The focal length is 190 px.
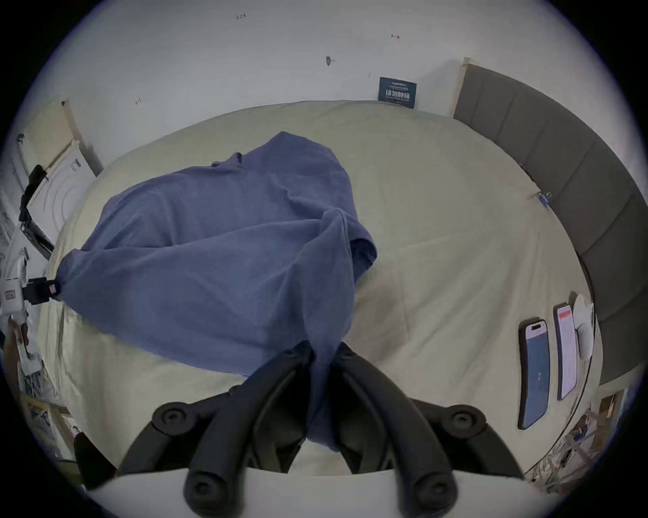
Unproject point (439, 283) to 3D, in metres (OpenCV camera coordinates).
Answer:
(0.126, 0.026, 0.184)

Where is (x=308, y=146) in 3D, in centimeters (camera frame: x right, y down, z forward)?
(-2.3, -17.2, 26.1)

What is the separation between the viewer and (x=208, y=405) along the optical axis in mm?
48

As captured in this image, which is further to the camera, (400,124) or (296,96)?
(296,96)

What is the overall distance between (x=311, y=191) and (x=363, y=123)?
34.7cm

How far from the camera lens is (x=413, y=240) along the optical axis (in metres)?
0.213

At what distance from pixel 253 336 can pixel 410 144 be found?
449 millimetres

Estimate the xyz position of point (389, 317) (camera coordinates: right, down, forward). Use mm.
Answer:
(62, 55, 170)

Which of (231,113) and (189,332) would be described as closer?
(189,332)

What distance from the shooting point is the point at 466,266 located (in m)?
0.191

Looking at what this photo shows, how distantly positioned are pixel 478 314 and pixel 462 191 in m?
0.213

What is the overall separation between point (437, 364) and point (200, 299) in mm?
243

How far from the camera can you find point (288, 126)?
40.8cm

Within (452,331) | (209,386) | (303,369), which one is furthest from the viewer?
(452,331)

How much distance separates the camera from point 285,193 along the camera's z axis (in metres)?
0.227

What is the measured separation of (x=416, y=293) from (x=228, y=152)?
1.447 ft

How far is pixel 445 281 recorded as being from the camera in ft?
0.606

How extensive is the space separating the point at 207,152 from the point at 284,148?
0.256m

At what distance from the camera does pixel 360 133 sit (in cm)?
36.9

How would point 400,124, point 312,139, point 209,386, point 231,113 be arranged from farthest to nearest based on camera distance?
point 231,113 > point 400,124 > point 312,139 > point 209,386

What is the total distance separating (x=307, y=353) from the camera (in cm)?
8.7

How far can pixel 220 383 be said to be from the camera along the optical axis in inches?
5.55

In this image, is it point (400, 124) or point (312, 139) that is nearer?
point (312, 139)
